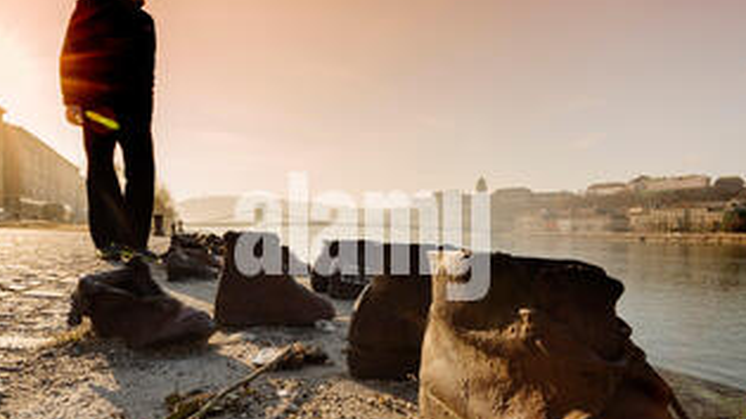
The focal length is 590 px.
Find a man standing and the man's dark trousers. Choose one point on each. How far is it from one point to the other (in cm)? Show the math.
Man standing: pixel (114, 102), depth ≈ 328.5 cm
Man's dark trousers: pixel (107, 188), depth ≈ 343.0 cm
Gap in the image plane ≈ 47.1 cm
Depth gap = 343.0 − 328.5 = 14.5 cm
Distance = √(gap in the image plane² + depth gap²) = √(47.1² + 14.5²) = 49.3 cm
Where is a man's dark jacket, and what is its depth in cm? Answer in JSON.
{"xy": [110, 53], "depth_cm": 324.8}
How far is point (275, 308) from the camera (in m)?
3.75
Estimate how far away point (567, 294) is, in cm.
170.9
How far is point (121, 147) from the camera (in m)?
3.42
